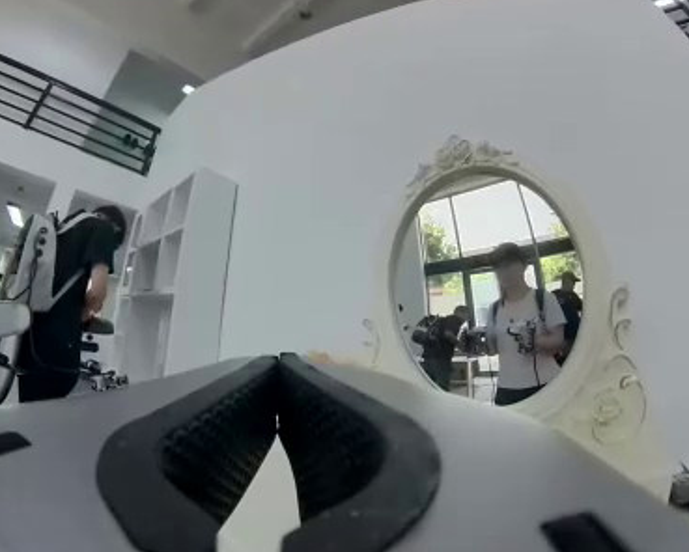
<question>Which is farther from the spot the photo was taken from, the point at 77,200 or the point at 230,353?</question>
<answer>the point at 77,200</answer>
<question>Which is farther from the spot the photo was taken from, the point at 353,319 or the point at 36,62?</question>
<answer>the point at 36,62</answer>
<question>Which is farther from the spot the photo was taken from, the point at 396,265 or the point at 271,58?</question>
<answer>the point at 271,58</answer>
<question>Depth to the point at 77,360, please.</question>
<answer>83 centimeters</answer>
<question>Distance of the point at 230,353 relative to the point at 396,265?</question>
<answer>79 centimeters</answer>
